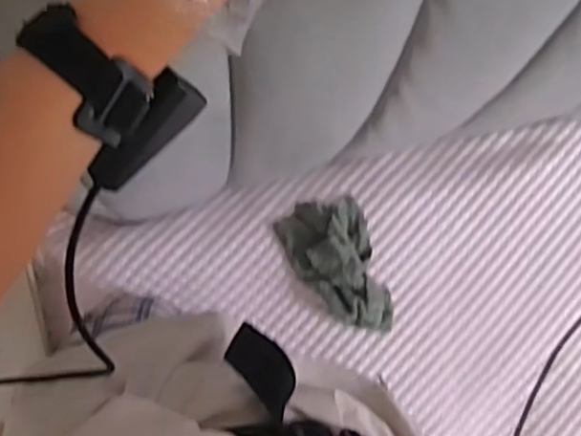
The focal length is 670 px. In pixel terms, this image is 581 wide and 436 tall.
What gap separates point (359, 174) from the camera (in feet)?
3.131

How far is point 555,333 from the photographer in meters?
0.932

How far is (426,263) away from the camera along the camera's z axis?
36.88 inches

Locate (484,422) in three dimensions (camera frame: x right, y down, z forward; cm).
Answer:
(26.5, 27.9, 91.9)

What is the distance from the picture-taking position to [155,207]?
950 millimetres

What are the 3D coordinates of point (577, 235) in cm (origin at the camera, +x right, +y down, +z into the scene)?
(41.0, 2.5, 95.8)

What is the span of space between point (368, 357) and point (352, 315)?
0.070m

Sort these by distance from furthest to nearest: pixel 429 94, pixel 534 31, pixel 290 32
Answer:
pixel 429 94 > pixel 534 31 > pixel 290 32

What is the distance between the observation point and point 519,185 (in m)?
0.955

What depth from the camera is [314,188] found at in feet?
3.100

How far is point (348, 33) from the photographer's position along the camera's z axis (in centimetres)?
49.8

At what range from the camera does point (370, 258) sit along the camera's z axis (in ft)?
3.033

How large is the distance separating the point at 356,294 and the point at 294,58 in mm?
456

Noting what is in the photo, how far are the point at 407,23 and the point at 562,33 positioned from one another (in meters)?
0.160

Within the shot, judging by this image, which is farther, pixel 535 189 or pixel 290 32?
pixel 535 189

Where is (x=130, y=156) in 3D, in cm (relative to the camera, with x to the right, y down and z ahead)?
(-8.3, -3.2, 35.1)

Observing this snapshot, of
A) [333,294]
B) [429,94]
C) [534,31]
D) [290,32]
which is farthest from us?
[333,294]

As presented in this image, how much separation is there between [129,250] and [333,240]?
270 millimetres

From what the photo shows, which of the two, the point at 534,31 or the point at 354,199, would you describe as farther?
the point at 354,199

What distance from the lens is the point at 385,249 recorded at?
0.933 m

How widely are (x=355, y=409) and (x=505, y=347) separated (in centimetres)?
55.0

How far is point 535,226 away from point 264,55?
616 mm

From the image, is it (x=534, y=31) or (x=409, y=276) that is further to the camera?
(x=409, y=276)
